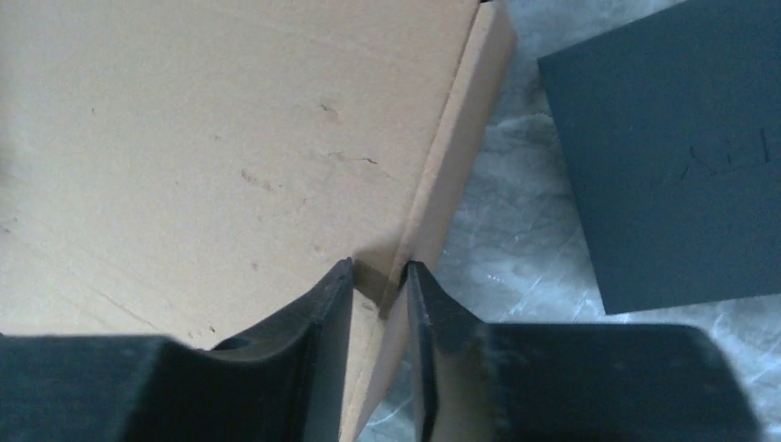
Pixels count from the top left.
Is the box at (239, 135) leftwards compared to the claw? yes
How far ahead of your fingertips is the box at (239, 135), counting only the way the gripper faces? about 0.048 metres
